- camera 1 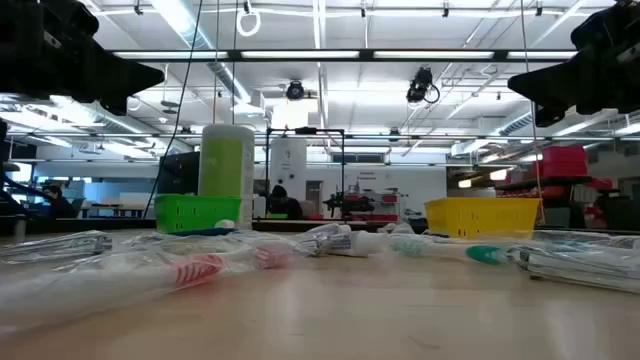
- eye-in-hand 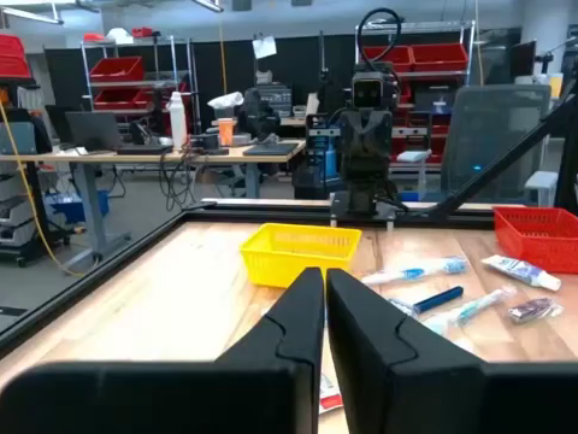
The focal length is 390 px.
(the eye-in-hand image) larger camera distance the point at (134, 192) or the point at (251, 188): the point at (134, 192)
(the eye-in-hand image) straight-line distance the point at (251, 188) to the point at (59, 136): 4.3 ft
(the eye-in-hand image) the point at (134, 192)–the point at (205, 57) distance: 5.7 ft
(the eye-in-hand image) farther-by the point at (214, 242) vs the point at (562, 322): 0.9 ft
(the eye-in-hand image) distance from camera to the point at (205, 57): 14.7 ft
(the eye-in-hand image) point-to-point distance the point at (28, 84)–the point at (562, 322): 10.2 ft
